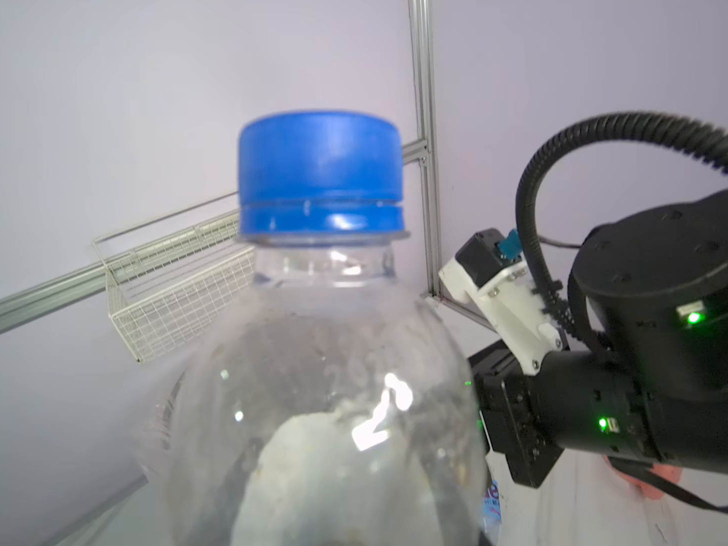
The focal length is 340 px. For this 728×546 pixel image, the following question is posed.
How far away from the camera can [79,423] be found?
21.66 inches

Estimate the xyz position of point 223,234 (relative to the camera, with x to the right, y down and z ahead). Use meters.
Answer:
(-0.255, -0.064, 0.588)

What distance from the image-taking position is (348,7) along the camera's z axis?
610mm

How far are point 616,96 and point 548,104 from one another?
0.316 ft

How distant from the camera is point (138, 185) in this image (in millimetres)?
493

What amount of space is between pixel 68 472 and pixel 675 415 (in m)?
0.819

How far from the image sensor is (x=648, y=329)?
5.77 inches

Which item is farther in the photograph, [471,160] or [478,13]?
[471,160]

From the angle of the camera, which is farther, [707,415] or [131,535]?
[131,535]

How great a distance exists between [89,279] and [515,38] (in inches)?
30.89

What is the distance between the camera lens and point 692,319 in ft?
0.450

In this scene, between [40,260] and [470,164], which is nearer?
[40,260]

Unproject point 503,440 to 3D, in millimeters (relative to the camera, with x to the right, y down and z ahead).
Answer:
(84, 96, 216)

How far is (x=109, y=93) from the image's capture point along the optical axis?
0.438 metres

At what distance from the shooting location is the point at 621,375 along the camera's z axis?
0.191 metres

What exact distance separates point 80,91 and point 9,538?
697 mm

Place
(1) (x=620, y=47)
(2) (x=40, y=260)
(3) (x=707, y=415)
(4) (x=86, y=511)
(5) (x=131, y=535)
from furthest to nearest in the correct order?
1. (4) (x=86, y=511)
2. (5) (x=131, y=535)
3. (1) (x=620, y=47)
4. (2) (x=40, y=260)
5. (3) (x=707, y=415)

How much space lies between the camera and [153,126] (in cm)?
48.2

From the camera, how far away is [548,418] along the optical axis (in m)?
0.216

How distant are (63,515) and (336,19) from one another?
3.210ft

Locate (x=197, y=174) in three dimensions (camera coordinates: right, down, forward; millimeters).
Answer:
(-279, -154, 539)

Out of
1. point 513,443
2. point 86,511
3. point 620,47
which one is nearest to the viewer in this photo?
point 513,443

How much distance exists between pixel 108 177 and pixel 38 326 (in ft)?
0.783
